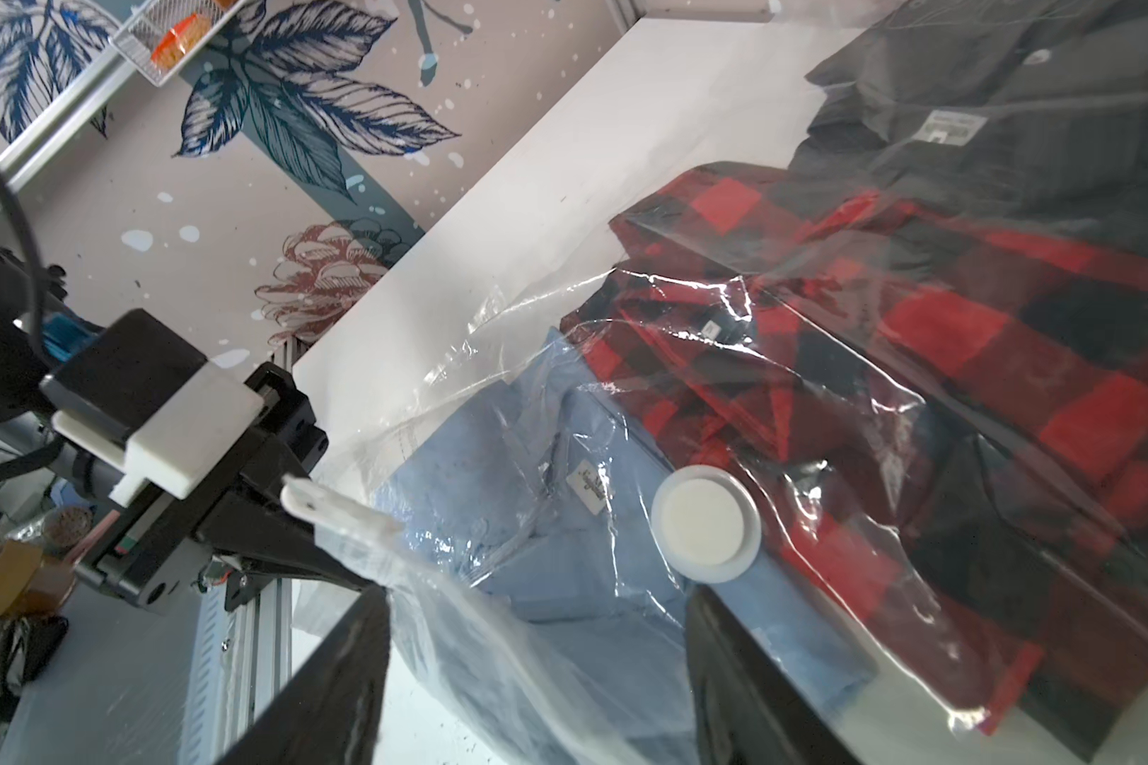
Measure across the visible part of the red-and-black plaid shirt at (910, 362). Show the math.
Physical size ≈ 19.6 cm
Edges: (850, 612), (946, 217)
Size in pixels = sqrt((946 - 850)^2 + (612 - 217)^2) = 406 px
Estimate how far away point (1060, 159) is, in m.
0.236
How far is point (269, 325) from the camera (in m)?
0.768
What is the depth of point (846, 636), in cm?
19.8
